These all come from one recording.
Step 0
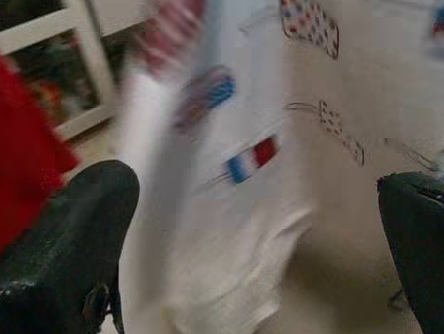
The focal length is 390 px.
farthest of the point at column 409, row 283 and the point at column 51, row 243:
The point at column 409, row 283
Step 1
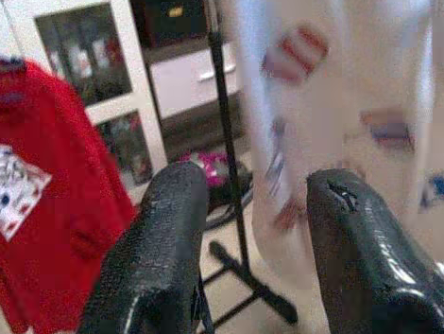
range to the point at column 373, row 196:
8 centimeters
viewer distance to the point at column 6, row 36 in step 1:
102 centimeters
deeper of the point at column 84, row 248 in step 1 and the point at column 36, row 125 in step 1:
The point at column 84, row 248 in step 1
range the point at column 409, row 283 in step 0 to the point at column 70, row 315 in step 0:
7 centimeters
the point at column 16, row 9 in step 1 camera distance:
101 centimeters
